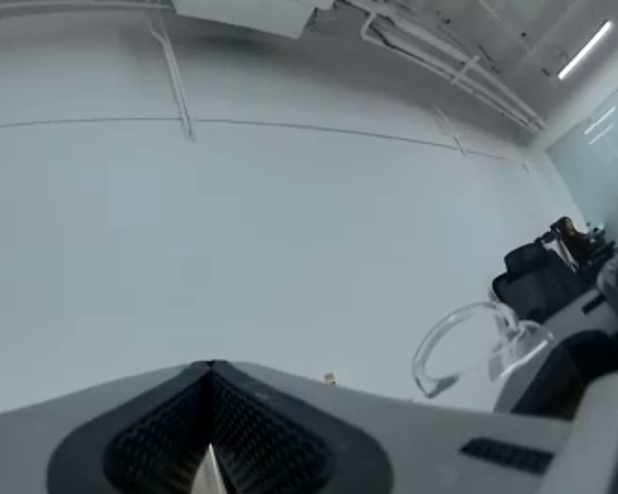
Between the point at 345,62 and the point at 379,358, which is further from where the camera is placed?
the point at 345,62

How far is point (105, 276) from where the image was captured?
2.232 feet

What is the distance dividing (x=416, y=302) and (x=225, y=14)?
1.800 metres

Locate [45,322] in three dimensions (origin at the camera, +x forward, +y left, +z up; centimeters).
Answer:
(53.5, 68.9, -23.3)

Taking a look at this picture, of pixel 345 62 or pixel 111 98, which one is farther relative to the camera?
pixel 345 62

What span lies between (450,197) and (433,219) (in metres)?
0.390

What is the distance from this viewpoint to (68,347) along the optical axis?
55.5 cm

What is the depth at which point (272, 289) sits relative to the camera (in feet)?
3.224

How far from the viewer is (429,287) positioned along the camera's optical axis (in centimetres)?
148.2

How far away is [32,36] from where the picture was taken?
0.757m

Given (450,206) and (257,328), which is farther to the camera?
(450,206)

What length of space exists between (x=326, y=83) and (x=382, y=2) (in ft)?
2.720

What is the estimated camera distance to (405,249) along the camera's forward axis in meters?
1.482

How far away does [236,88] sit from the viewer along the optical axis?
52.07 inches

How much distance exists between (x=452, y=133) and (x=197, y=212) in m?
2.596

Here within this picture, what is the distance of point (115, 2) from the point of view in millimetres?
1002

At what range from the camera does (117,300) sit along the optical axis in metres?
0.679

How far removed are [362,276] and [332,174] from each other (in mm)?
505

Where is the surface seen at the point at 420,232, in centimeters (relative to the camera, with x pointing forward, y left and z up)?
(161.5, -60.9, 7.0)

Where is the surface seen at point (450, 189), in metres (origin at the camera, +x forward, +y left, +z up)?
(2.056, -1.016, 0.381)

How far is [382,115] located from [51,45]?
7.012 ft
